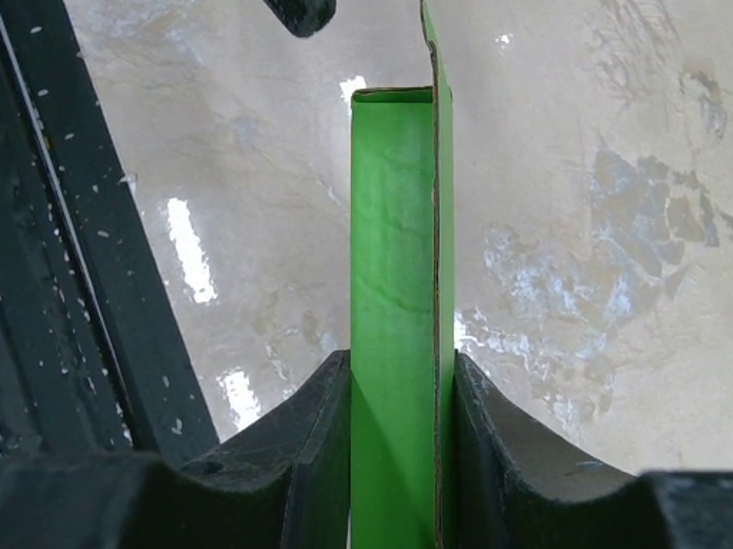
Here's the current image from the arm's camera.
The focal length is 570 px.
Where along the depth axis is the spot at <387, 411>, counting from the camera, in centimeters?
12
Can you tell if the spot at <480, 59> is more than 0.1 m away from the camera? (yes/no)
yes
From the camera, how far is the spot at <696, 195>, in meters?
0.33
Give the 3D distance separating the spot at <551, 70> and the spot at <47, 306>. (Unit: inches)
13
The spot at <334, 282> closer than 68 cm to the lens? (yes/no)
yes
